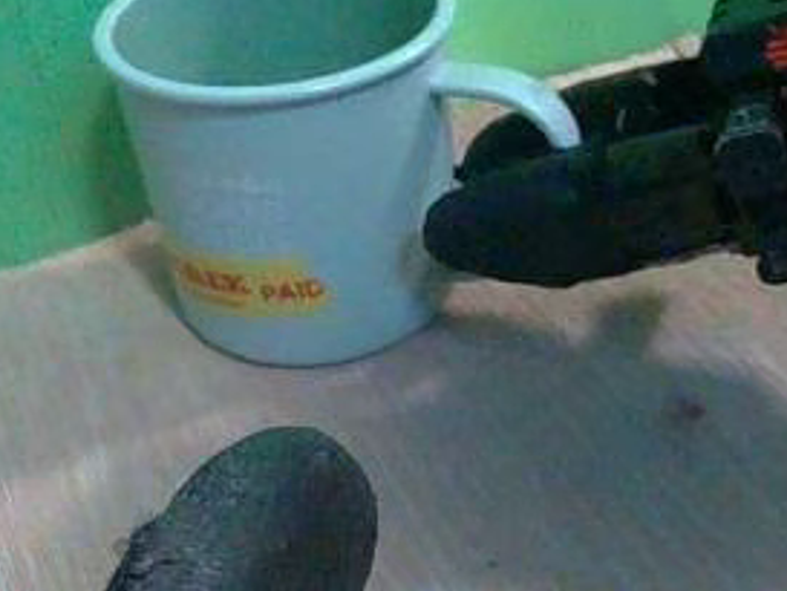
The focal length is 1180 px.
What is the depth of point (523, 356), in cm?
30.7
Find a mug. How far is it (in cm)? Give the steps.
Location: (286, 154)
Opposite edges: (150, 201), (522, 75)
Size in the image = sqrt((522 - 150)^2 + (201 - 75)^2) = 393 px
Actual size: about 9.7 cm
Distance = focal length * actual size / size in the image = 1180 * 9.7 / 393 = 29.1 cm
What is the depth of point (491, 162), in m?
0.288
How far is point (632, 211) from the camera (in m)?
0.248
